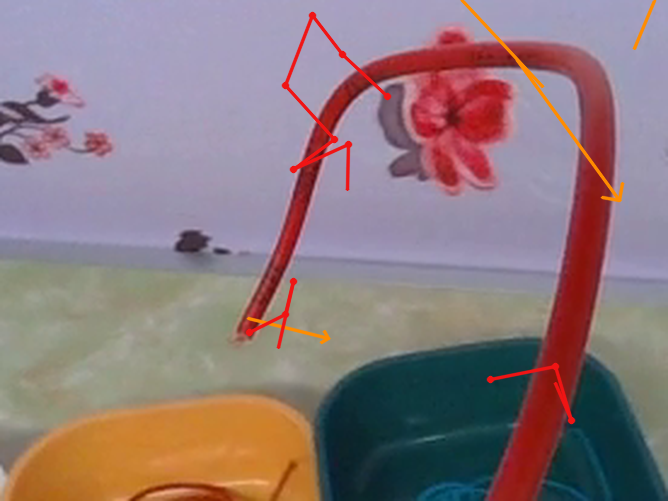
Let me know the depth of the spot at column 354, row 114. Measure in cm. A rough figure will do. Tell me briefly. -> About 62 cm from the camera.
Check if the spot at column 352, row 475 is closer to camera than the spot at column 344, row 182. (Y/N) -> Y
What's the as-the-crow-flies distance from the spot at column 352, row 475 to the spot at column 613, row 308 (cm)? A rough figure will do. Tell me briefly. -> About 22 cm.
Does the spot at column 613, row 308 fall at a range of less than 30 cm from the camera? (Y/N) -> N
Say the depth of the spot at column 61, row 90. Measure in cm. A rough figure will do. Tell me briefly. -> 67 cm, roughly.
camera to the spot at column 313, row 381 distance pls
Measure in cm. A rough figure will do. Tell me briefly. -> Depth: 60 cm.
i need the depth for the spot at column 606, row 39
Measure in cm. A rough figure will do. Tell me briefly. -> Somewhere near 55 cm.
